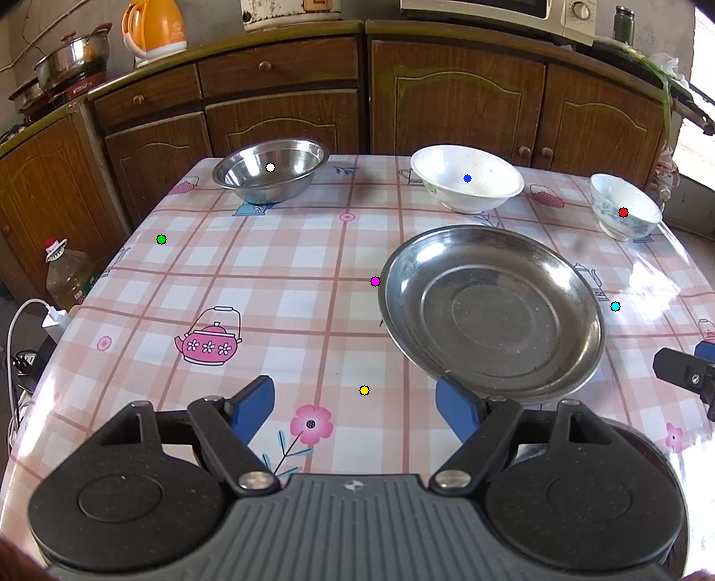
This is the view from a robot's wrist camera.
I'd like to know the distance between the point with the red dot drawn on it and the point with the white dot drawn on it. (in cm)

Around 51.7 cm.

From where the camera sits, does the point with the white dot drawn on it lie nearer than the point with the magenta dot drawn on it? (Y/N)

N

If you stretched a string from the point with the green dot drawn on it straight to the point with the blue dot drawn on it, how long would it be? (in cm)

Approximately 44.1 cm.

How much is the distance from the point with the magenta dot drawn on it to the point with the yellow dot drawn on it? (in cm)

I get 11.9 cm.

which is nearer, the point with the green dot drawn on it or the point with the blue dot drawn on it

The point with the green dot drawn on it, by the look of it.

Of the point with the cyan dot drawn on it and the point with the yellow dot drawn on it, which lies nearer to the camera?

The point with the yellow dot drawn on it sits closer.

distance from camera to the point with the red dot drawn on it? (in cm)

32.5 cm or so.

